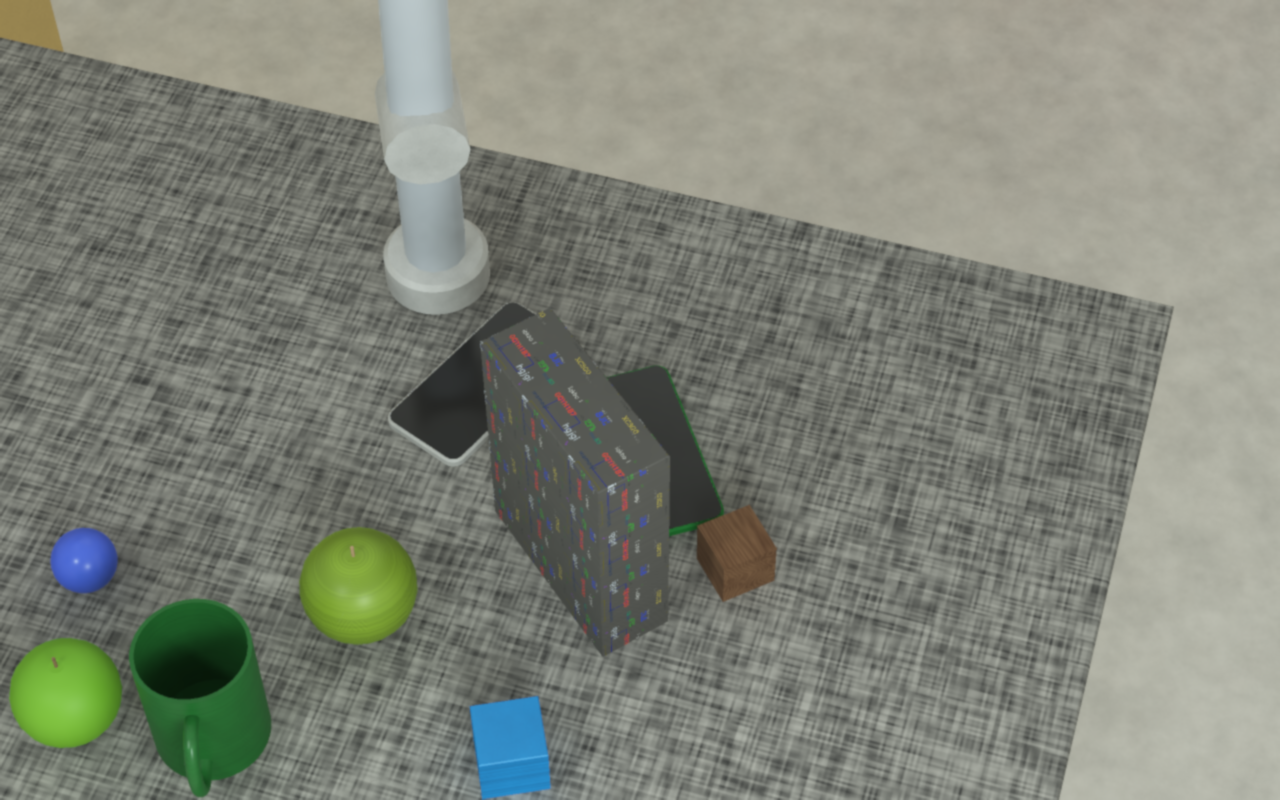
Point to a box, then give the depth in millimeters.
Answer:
[578, 480], 1604 millimeters

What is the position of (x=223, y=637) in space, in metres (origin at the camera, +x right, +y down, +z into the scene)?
(-0.286, 0.163, 1.678)

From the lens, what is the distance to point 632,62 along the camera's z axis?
3.266 m

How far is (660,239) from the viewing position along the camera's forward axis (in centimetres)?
198.2

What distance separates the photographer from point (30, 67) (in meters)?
2.104

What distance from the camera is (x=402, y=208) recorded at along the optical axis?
1.873 m

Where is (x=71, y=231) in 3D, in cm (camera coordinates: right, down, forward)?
(-46.3, -13.7, 198.9)

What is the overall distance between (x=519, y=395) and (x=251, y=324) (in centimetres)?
37.6

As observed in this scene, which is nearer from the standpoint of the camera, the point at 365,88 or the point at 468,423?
the point at 468,423

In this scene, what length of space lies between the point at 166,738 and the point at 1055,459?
0.689 meters

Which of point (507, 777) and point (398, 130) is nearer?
point (507, 777)

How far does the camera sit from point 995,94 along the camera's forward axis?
322.7cm

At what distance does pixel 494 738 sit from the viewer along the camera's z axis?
5.405ft

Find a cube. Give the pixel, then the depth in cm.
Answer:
(736, 553), 174.4 cm

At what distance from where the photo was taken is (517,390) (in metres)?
1.633

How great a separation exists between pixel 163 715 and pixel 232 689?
0.168ft

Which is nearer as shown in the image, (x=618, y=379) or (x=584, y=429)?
(x=584, y=429)

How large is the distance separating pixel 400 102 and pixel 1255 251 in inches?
62.93

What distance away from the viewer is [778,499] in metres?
1.824
